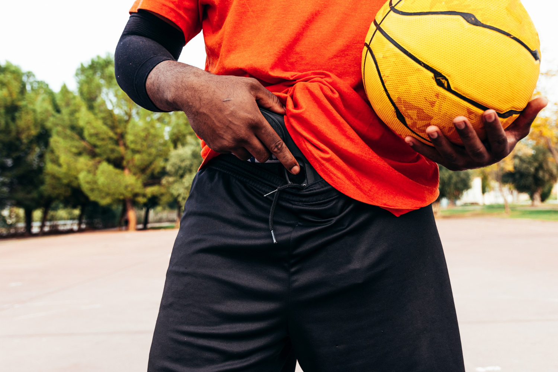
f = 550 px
Query: How far should the jaws open to grab the black elbow sleeve located at (144,54), in cm?
Result: 9.3 cm
Query: Find the depth of the black elbow sleeve located at (144,54). I need it in cm.
Result: 83.4 cm
